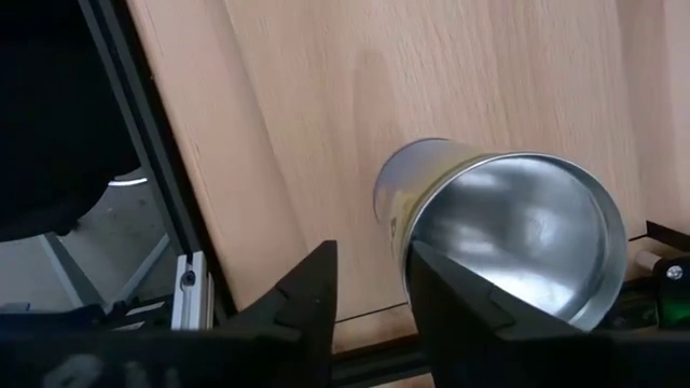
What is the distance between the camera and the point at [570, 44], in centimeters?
17.8 centimeters

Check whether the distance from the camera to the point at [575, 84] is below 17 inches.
Yes

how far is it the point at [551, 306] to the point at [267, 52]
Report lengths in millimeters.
168 millimeters

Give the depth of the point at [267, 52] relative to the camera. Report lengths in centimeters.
17.9 centimeters

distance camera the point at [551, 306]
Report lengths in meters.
0.118 meters

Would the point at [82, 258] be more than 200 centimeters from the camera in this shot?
No

